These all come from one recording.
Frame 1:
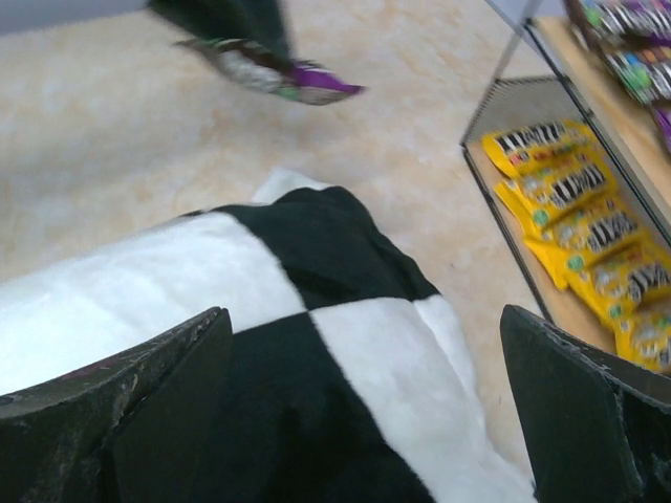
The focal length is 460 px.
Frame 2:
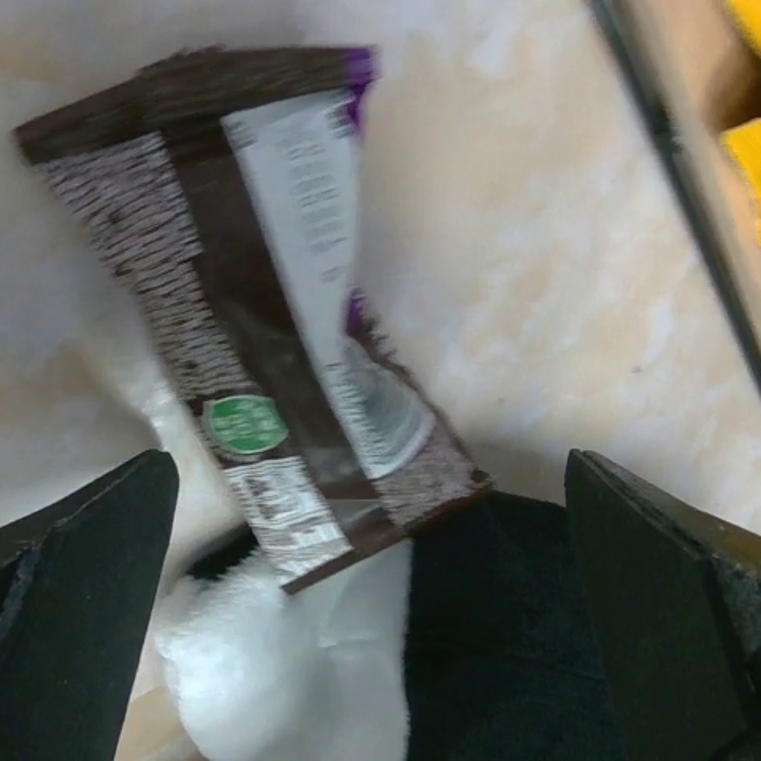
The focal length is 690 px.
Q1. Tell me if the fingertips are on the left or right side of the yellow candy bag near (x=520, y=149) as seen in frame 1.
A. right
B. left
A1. B. left

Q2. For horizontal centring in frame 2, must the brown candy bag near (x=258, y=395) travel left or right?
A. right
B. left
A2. A. right

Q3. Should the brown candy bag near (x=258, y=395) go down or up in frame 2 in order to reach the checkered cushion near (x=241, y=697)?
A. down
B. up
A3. A. down

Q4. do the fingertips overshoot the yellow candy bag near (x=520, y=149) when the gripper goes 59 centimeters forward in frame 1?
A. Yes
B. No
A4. A. Yes

